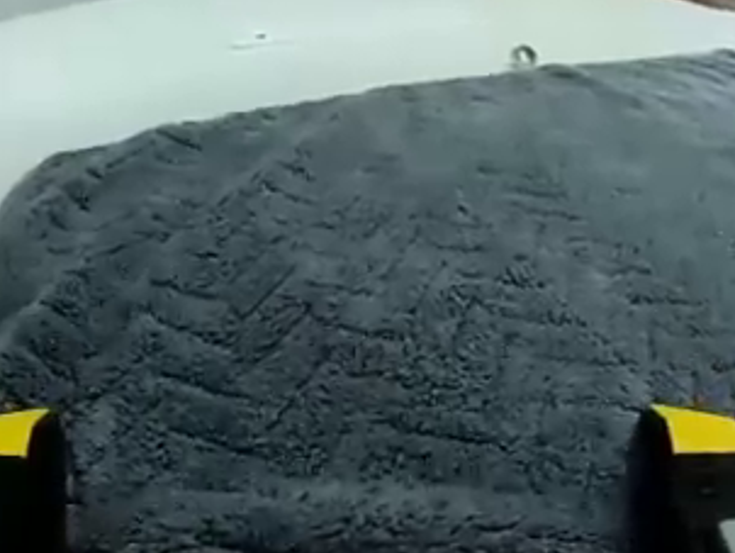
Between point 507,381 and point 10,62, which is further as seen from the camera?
point 10,62

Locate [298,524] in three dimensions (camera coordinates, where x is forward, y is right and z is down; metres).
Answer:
(0.099, -0.014, 0.053)

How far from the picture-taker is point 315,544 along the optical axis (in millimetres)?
96

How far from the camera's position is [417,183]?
21.1cm

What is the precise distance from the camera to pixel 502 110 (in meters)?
0.277

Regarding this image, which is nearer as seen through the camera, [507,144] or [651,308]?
[651,308]

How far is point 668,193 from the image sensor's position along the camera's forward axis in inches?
8.20

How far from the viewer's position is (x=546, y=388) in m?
0.129

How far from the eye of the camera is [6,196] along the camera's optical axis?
198mm

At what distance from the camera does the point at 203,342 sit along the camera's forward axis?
0.139m

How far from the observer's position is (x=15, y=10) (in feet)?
6.009

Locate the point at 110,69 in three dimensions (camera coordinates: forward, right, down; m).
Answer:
(0.367, -0.216, -0.167)

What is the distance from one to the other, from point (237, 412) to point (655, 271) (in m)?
0.146

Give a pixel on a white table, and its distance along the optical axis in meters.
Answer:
[164, 71], 0.353 meters

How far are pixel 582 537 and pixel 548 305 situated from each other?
0.076m

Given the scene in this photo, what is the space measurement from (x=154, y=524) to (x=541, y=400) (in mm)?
96

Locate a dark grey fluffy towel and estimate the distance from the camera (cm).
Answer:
[431,315], 15.1 cm

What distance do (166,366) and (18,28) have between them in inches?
31.43

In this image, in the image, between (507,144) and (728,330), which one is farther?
(507,144)
